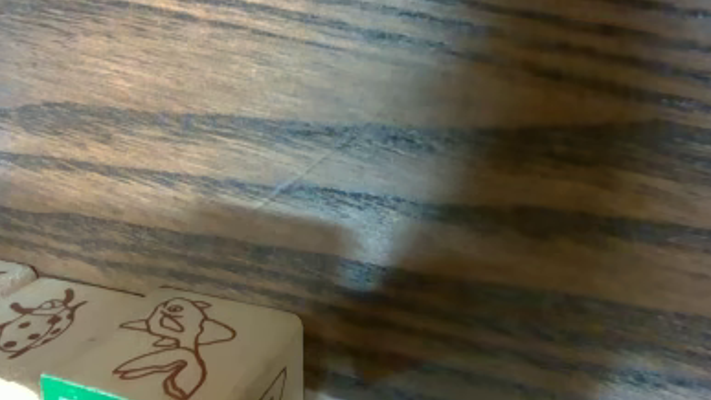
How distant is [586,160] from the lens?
8.0cm

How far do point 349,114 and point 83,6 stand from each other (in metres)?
0.049

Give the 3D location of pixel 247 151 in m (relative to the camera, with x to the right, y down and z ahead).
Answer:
(-0.017, -0.008, 0.095)

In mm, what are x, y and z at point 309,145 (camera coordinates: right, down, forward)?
(-7, -8, 91)

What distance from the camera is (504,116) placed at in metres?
0.081

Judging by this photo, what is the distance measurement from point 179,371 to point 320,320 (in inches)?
1.02

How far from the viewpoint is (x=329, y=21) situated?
0.084 m

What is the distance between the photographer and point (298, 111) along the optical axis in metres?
0.090

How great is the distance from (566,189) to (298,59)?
4.1cm

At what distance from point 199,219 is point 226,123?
0.018 metres

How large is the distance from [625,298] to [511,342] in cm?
1.7

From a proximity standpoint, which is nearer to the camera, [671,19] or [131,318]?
[671,19]

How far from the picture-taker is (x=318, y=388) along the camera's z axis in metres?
0.105

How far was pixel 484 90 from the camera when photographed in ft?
0.267

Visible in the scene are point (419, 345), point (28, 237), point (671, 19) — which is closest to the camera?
point (671, 19)

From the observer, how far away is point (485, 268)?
89mm

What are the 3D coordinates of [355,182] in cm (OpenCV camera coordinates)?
(0.0, -0.3, 9.1)

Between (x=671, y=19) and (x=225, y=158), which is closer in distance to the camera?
(x=671, y=19)

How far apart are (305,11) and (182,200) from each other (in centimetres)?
3.9

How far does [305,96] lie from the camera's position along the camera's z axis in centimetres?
8.9

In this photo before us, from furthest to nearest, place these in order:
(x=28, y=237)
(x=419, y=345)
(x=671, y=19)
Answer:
(x=28, y=237)
(x=419, y=345)
(x=671, y=19)

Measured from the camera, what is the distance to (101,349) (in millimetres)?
89

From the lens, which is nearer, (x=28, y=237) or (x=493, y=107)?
(x=493, y=107)
